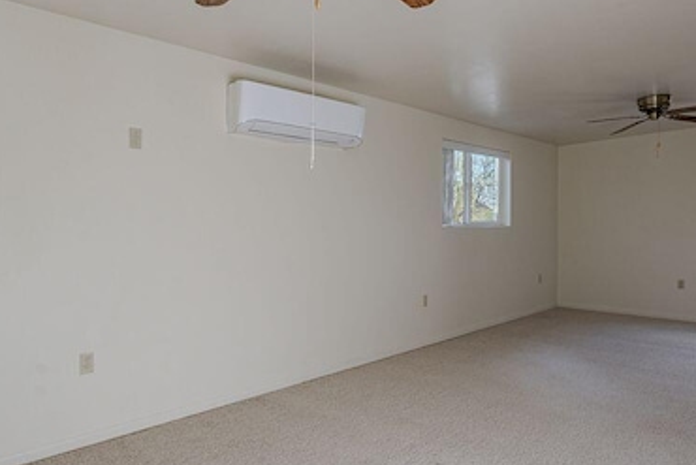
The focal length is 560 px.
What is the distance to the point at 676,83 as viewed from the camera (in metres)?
4.24

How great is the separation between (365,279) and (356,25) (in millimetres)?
2289

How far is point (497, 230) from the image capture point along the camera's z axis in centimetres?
638

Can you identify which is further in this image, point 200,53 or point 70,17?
point 200,53

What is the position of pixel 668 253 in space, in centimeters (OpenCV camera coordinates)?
(381, 24, 665)

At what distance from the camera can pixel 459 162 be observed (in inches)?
234

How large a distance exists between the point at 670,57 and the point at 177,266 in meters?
3.39

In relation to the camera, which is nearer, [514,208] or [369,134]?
[369,134]

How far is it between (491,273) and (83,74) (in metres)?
4.65

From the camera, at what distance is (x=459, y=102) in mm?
4931

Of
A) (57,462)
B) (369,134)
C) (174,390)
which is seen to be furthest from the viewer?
(369,134)

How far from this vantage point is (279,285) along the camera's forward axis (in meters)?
4.04

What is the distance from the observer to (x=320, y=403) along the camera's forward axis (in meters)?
3.72

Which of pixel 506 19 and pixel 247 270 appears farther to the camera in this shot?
pixel 247 270

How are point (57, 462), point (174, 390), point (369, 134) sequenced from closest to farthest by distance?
point (57, 462) < point (174, 390) < point (369, 134)

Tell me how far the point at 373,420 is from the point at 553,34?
2475mm

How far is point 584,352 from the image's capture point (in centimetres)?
501

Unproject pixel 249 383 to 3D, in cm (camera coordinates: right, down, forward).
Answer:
(-67, 102, 386)

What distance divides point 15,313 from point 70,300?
10.3 inches

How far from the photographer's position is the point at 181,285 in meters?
3.46

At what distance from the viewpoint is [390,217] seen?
494 centimetres

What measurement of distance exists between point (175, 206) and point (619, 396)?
3.17 metres

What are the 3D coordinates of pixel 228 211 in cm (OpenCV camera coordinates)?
(-79, -14, 370)
